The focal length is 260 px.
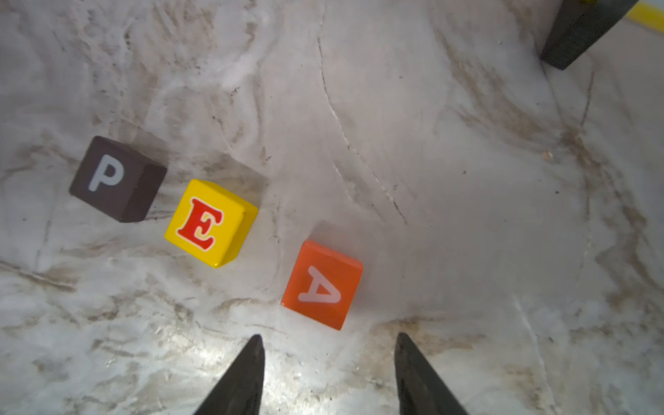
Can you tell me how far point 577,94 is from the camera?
0.421 feet

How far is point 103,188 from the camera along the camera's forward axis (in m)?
0.120

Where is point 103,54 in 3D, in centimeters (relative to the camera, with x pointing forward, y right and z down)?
(13.5, -12.3, -7.7)

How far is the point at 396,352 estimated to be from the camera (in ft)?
0.315

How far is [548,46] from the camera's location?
12.2cm

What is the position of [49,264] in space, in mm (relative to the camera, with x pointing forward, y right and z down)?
(135, -151, 29)

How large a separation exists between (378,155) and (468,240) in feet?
0.197

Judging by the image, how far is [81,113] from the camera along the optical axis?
135 mm

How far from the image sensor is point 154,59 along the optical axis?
0.441 feet

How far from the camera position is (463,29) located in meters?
0.130

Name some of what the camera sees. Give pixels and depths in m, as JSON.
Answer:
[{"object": "block", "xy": [321, 283], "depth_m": 0.116}]

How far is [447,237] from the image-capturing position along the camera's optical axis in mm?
130

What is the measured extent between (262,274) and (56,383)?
0.122 metres

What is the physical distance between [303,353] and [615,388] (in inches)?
6.01

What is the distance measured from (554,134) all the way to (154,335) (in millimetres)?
226
